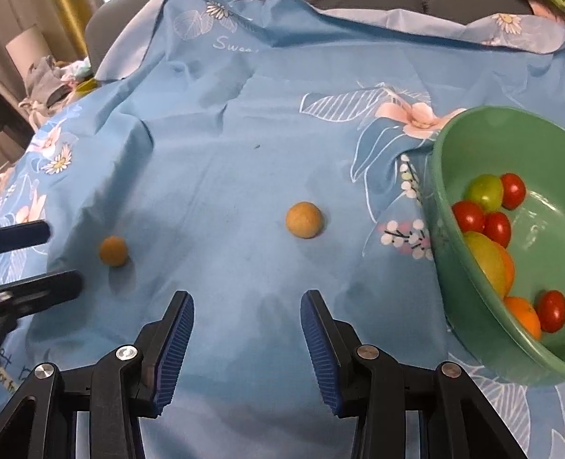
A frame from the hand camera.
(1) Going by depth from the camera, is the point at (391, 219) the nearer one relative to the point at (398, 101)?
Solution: Yes.
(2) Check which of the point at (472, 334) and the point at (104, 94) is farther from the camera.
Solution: The point at (104, 94).
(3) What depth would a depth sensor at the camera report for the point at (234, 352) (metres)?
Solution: 0.17m.
